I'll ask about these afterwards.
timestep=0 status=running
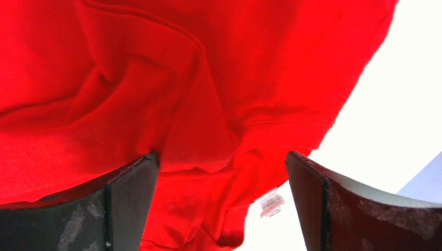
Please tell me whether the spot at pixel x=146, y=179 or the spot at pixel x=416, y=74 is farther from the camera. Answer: spot at pixel x=416, y=74
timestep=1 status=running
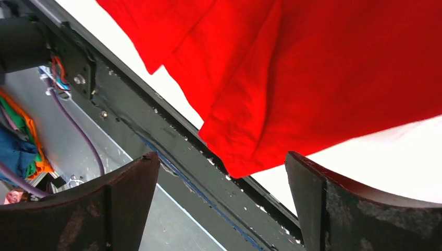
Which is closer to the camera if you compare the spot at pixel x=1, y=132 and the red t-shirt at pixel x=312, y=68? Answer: red t-shirt at pixel x=312, y=68
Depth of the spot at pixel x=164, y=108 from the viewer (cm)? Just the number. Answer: 25.9
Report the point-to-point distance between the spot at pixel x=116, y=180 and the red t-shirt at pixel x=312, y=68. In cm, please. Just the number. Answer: 13.3
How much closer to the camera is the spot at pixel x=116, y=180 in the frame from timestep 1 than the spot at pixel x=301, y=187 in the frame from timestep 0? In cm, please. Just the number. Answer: 2.7
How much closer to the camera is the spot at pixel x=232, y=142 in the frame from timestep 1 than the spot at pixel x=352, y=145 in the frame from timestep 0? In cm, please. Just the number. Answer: 3.4
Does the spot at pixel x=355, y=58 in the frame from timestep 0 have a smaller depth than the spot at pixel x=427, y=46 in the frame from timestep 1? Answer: no
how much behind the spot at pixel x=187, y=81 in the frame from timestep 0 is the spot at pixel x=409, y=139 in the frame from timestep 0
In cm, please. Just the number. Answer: 12.9
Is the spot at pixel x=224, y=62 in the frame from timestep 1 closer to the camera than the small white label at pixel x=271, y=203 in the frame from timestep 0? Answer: yes
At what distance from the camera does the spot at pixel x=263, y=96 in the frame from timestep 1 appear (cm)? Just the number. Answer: 17.9
